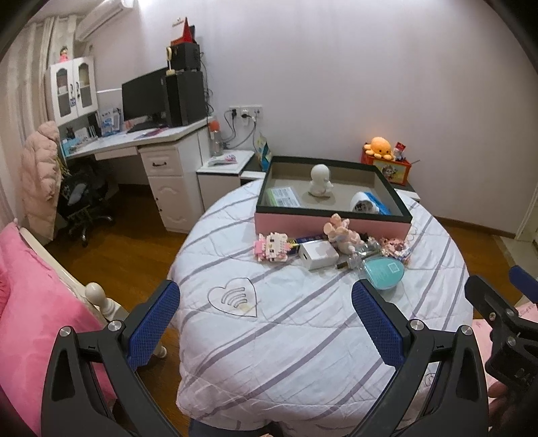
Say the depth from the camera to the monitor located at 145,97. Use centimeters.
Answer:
~119.8 cm.
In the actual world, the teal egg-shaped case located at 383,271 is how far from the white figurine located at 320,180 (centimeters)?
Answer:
~23.5 cm.
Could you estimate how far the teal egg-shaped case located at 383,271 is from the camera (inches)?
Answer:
~9.8 in.
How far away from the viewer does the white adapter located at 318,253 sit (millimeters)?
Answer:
~294 mm.
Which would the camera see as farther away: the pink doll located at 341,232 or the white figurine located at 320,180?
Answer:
The white figurine.
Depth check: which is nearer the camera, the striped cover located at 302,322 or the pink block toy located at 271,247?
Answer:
The striped cover.
